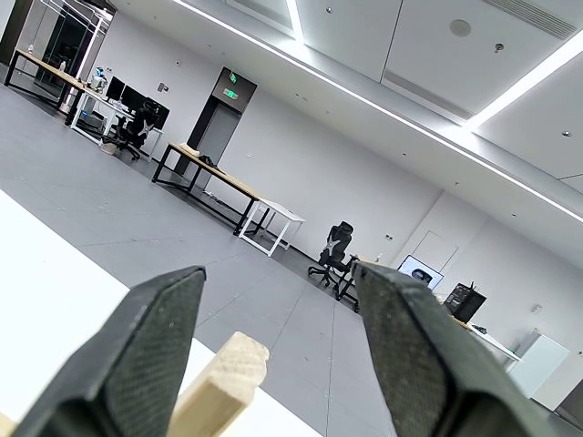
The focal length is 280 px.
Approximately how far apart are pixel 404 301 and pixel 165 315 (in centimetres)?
6.0

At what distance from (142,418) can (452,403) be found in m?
0.066

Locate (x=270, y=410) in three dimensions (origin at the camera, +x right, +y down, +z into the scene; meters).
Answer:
(-0.024, 0.233, 0.383)

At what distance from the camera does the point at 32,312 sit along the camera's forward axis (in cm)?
33.0

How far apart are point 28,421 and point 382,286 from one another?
0.080 m

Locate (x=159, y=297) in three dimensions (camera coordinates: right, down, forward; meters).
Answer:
(-0.032, 0.014, 0.070)

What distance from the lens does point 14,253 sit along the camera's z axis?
0.394m

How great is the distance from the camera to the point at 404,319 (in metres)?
0.066

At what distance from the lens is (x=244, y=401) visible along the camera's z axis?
0.125 metres

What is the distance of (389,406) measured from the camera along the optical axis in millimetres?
76

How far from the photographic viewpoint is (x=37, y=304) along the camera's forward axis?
0.342 metres

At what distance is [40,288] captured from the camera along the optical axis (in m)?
0.365

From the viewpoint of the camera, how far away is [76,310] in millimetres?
364

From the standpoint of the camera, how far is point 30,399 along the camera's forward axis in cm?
25.5

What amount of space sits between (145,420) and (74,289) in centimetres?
42.4

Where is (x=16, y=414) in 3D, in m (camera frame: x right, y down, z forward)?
(-0.242, 0.155, 0.238)
